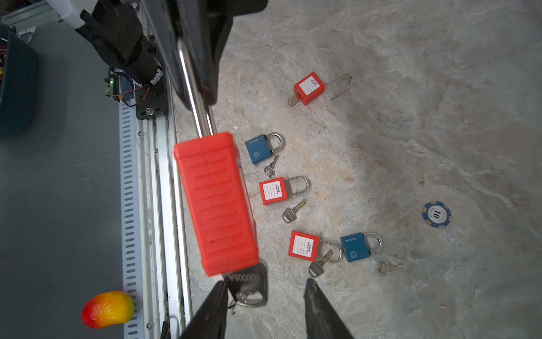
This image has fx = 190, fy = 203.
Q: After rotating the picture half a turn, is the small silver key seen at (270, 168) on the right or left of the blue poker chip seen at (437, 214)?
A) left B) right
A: B)
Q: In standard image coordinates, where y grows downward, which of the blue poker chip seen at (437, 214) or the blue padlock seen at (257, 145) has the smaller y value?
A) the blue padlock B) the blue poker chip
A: A)
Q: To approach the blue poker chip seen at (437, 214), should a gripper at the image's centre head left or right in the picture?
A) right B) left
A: A)
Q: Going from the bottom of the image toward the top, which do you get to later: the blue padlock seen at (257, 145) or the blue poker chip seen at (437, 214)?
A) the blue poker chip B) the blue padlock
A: B)
